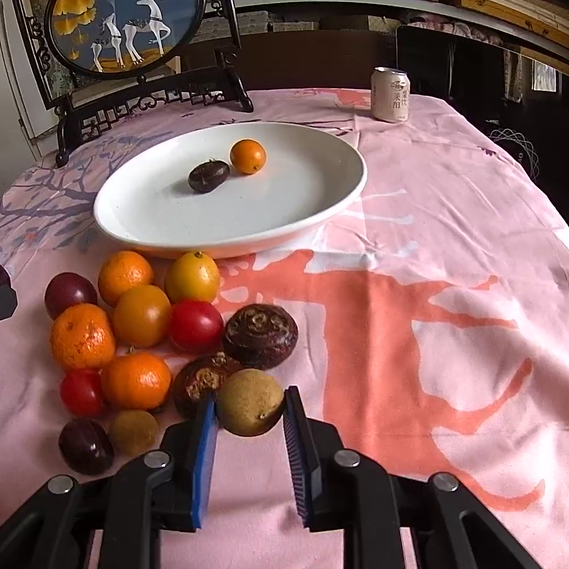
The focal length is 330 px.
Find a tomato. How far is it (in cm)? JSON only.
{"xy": [196, 325], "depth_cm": 17.9}
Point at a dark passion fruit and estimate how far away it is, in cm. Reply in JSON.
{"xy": [261, 335], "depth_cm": 17.0}
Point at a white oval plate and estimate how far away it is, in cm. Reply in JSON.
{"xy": [146, 205], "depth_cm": 30.5}
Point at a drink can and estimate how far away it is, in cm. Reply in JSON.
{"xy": [389, 85], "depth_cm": 38.6}
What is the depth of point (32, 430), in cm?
16.4
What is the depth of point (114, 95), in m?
0.50
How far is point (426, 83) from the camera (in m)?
2.69
